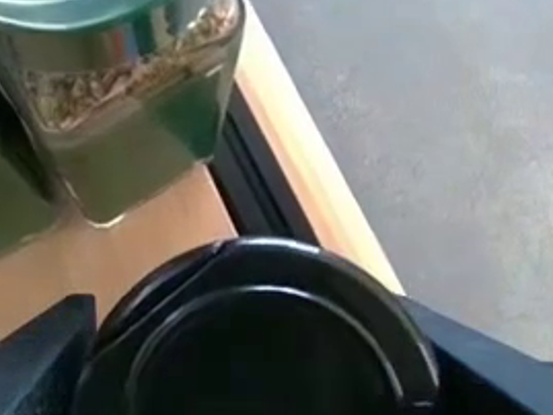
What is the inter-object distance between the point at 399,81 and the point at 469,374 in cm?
111.5

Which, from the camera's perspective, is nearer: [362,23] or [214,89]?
[214,89]

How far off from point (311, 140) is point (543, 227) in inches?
39.48

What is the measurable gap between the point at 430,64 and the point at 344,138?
0.201 meters

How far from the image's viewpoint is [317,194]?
0.206 meters

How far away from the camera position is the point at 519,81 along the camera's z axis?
1.185 m

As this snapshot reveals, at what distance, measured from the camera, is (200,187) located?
0.186 metres

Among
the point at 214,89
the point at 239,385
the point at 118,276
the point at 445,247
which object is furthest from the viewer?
the point at 445,247

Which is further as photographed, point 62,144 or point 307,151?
point 307,151

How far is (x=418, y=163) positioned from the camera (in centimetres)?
112.6

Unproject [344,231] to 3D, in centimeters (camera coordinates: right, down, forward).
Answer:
(2.0, 0.7, 20.6)

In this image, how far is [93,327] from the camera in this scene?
9.5cm

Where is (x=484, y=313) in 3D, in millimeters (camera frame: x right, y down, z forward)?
(313, 163, 1080)

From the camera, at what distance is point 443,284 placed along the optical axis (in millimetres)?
1083

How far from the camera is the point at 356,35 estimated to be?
3.830 ft

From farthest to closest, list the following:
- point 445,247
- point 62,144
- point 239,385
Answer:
point 445,247 → point 62,144 → point 239,385

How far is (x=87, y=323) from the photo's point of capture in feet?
0.299

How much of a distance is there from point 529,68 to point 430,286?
0.417 meters

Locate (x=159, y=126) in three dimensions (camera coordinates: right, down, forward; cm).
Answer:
(-2.3, -1.6, 12.7)

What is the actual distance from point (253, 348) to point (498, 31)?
4.023 feet

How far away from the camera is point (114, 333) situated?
0.079 m

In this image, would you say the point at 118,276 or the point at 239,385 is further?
the point at 118,276

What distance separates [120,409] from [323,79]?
3.596 feet
